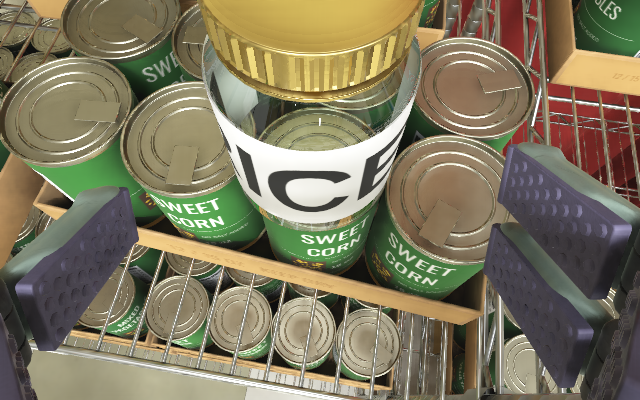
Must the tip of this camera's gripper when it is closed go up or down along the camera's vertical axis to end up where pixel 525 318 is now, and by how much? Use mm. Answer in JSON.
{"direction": "down", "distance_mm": 26}

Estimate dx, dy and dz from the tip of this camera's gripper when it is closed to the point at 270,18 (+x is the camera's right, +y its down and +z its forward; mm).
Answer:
(-12, -55, -12)

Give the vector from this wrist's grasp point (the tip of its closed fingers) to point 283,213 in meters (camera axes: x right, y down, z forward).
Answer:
(-0.015, 0.000, 0.069)

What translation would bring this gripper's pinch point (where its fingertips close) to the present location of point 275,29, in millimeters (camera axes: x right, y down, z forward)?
(-10, -51, -14)

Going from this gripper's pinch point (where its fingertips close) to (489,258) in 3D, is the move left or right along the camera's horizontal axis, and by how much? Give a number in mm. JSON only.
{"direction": "right", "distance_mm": 55}

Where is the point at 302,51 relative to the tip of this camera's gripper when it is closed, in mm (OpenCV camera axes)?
(-3, -44, -17)

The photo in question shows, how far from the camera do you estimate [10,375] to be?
0.067 meters

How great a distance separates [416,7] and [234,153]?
88mm

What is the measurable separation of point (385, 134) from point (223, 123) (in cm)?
5.8

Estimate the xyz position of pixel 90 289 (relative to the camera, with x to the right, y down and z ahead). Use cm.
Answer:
(-5.7, 2.2, 10.8)

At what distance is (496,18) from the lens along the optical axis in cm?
43.8

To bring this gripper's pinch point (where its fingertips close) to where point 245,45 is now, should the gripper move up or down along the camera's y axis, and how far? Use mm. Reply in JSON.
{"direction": "up", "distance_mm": 47}

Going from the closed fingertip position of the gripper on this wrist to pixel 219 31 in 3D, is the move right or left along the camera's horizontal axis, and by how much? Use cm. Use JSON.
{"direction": "left", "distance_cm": 2.6}

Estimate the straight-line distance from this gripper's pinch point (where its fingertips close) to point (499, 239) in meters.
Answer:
0.056

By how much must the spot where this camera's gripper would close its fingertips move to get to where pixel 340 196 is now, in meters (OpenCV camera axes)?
(0.010, -0.007, 0.051)

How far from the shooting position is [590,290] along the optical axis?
90 millimetres

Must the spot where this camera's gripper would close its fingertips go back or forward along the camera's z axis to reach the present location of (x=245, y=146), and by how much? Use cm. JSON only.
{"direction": "forward", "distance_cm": 2.6}

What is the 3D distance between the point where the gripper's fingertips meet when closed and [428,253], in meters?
0.106

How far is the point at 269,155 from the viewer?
0.152m

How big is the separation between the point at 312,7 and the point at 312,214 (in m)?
0.095
